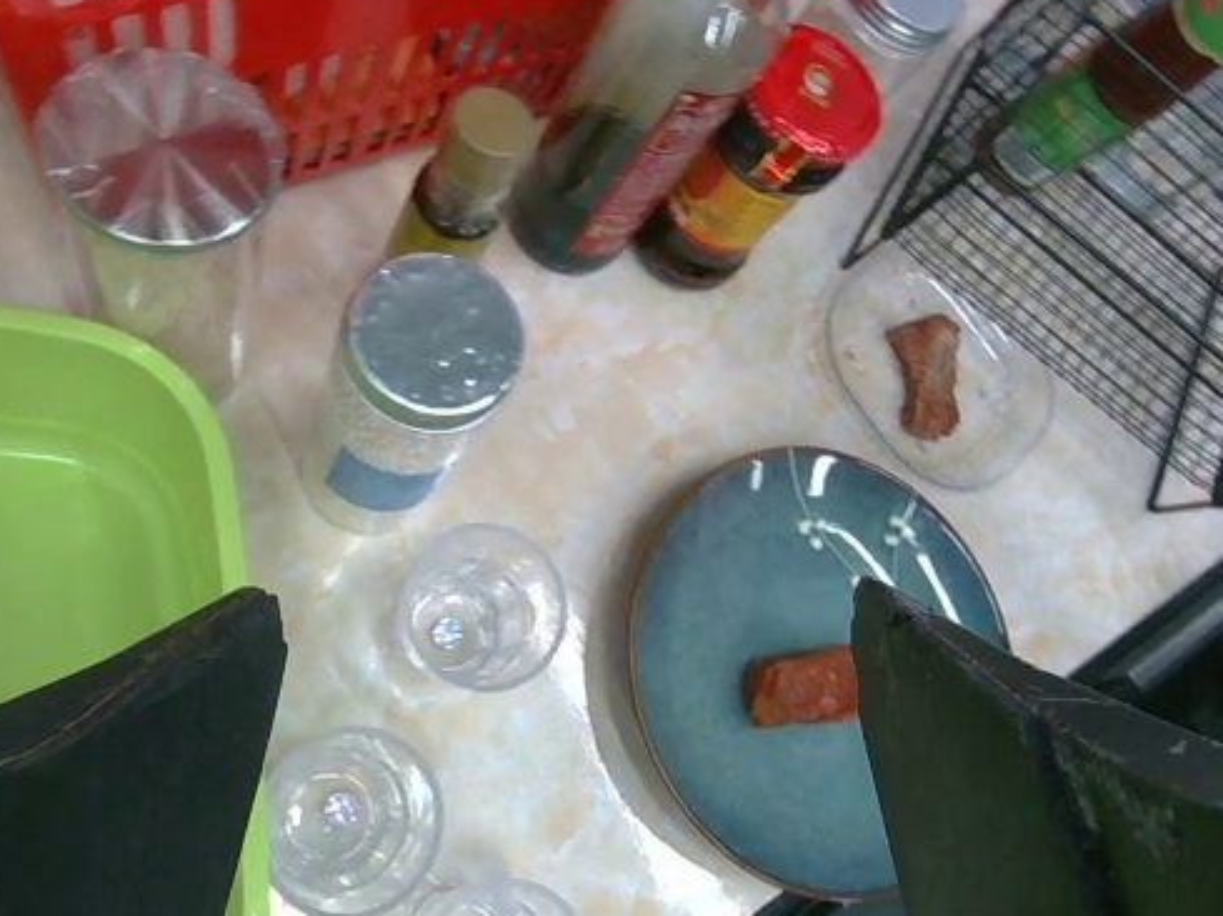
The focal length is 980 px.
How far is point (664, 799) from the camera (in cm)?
44.3
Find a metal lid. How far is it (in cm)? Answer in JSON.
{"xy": [156, 146], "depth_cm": 28.7}
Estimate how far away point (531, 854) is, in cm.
41.6
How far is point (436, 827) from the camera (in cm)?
40.6
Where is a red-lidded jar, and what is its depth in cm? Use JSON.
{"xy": [811, 113], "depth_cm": 40.4}
